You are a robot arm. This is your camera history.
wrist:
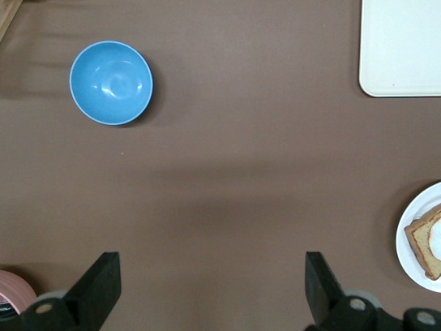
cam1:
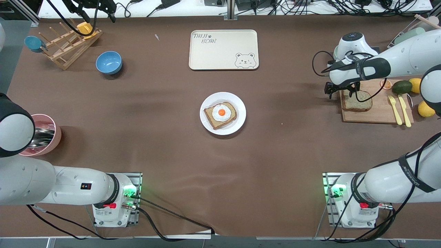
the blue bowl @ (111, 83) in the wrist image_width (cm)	13.5
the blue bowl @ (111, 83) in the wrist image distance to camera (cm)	54.1
